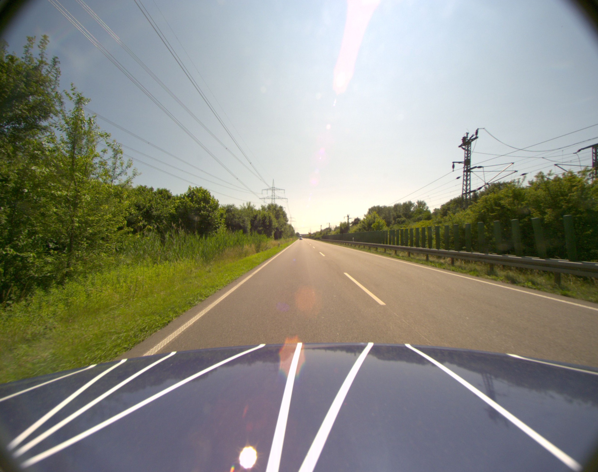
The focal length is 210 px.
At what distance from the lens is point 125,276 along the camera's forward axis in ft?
27.5

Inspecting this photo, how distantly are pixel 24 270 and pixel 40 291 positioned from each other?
32.8 inches

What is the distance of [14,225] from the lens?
19.3 ft

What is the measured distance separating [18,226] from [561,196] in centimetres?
1847

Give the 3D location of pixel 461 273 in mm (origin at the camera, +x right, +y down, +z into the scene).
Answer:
(6472, 1410, 8429)

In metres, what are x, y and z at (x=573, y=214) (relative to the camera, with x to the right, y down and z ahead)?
(10.04, -0.87, 7.72)

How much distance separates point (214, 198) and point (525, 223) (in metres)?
20.5

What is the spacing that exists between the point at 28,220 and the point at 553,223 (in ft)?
58.1

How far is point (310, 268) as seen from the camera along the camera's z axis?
1075 cm

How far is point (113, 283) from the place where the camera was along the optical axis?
23.9 ft

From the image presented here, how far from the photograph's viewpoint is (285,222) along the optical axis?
61781 mm

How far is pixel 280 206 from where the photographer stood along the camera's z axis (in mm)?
66754

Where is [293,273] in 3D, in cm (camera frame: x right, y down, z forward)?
(-29, 159, 955)

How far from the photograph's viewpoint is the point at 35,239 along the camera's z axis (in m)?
6.77

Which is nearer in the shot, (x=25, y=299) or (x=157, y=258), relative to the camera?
(x=25, y=299)

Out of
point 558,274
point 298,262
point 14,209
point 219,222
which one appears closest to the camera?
point 558,274

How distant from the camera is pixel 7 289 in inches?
218

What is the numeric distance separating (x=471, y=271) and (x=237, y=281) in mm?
9420

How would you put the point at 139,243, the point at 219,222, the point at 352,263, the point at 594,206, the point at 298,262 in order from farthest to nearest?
1. the point at 219,222
2. the point at 298,262
3. the point at 352,263
4. the point at 139,243
5. the point at 594,206

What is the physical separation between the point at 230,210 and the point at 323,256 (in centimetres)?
1354

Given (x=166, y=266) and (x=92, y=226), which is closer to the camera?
(x=92, y=226)

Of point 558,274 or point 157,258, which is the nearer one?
point 558,274

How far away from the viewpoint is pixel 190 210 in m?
15.6
